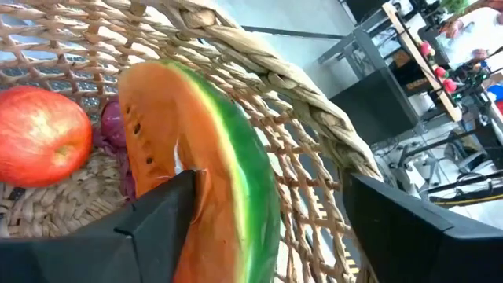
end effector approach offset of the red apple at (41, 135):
0.070 m
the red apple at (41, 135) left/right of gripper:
left
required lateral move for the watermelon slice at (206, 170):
left
